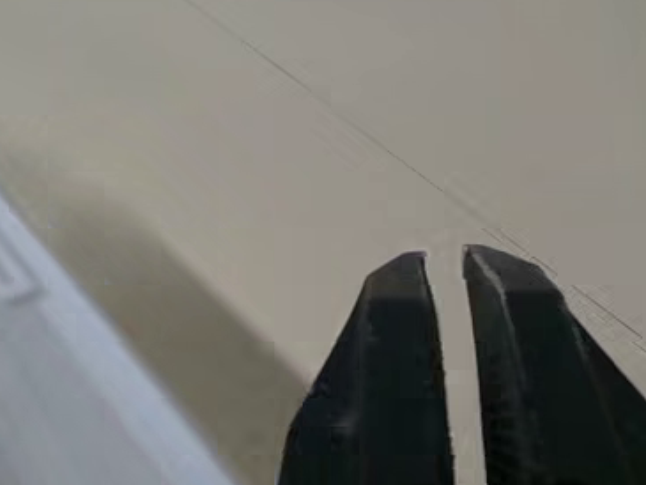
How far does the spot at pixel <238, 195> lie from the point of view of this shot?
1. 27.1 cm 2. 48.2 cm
1.
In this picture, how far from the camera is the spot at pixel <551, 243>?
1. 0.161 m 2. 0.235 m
2.
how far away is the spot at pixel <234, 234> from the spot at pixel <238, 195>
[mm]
19 mm
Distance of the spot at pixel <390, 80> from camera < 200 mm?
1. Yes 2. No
2.
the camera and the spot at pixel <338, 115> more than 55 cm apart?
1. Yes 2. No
2.
